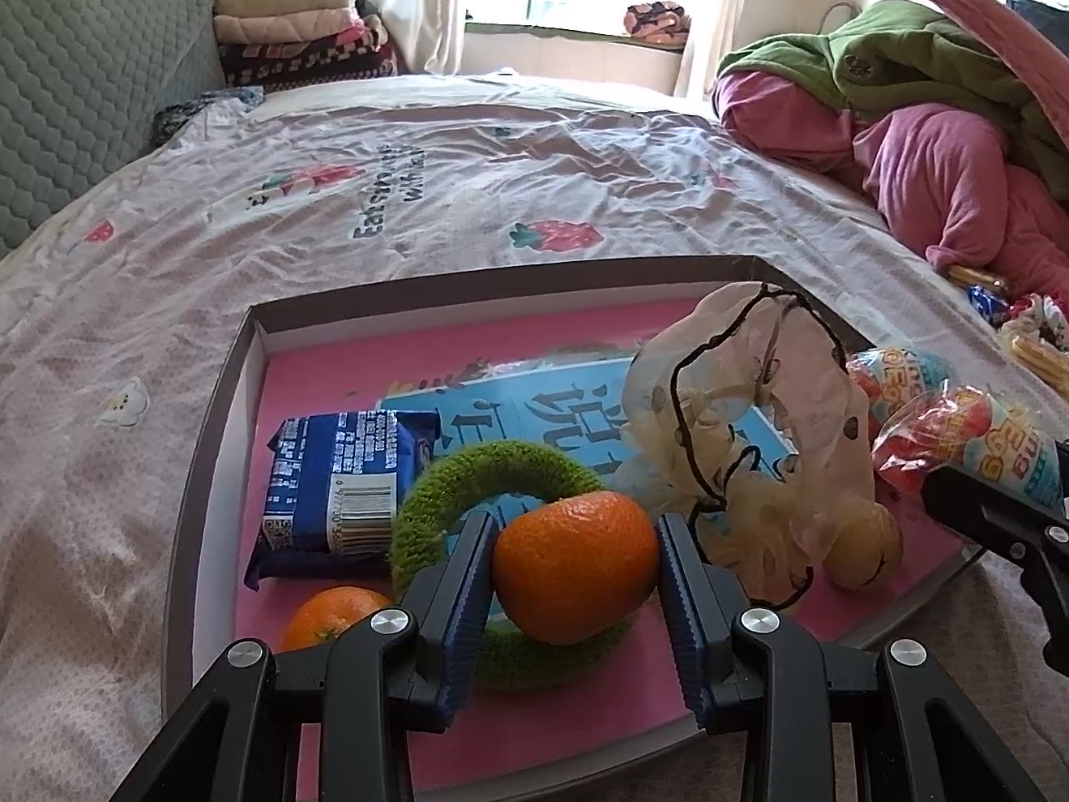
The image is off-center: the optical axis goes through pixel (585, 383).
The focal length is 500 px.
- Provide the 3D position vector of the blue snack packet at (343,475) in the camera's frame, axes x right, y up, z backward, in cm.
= (-7.5, -2.5, -14.5)
